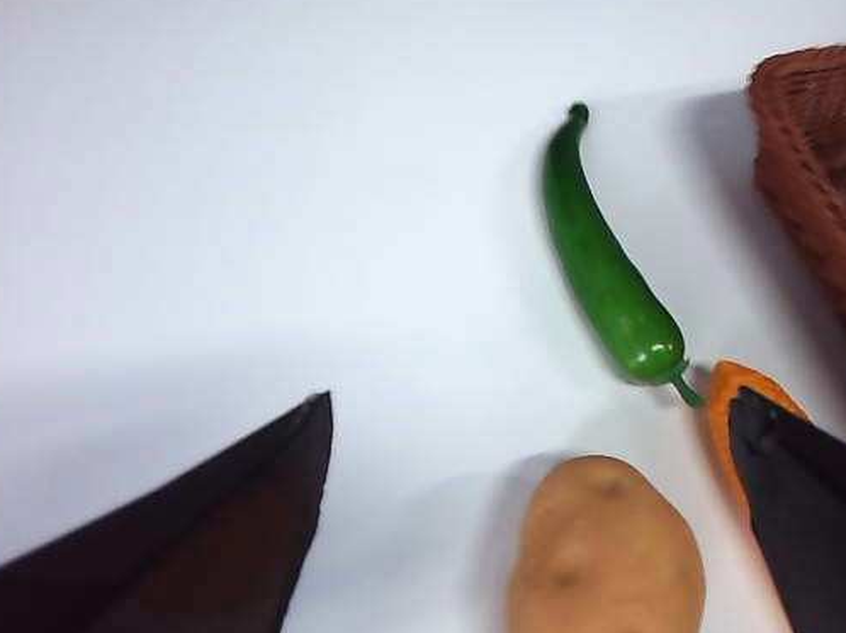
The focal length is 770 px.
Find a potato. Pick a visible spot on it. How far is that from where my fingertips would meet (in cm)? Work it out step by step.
Where the fingertips would meet: at (532, 416), depth ≈ 13.3 cm
Potato: at (609, 567), depth ≈ 23.9 cm
Forward = object depth - fingertip depth = 23.9 - 13.3 = 10.6 cm
Right of the fingertips ≈ 2.4 cm
Down from the fingertips ≈ 6.8 cm
Distance = √(forward² + right² + down²) = √(10.6² + 2.4² + 6.8²) = 12.8 cm
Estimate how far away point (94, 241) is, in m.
0.306
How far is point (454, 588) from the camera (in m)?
0.289
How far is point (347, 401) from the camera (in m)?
0.309
